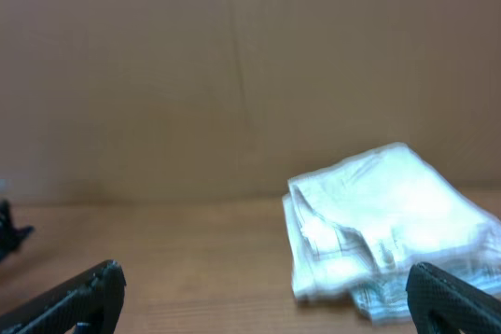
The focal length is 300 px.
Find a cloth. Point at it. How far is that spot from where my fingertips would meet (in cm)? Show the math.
Where the fingertips would meet: pixel (264, 277), depth ≈ 9.5 cm
Cloth: pixel (381, 217), depth ≈ 41.9 cm
Ahead = object depth - fingertip depth = 41.9 - 9.5 = 32.4 cm
Right of the fingertips ≈ 16.1 cm
Down from the fingertips ≈ 3.6 cm
Straight-line distance = sqrt(ahead^2 + right^2 + down^2) = sqrt(32.4^2 + 16.1^2 + 3.6^2) = 36.4 cm
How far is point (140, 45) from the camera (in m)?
0.532
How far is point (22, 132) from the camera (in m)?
0.663
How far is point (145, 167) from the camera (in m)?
0.674
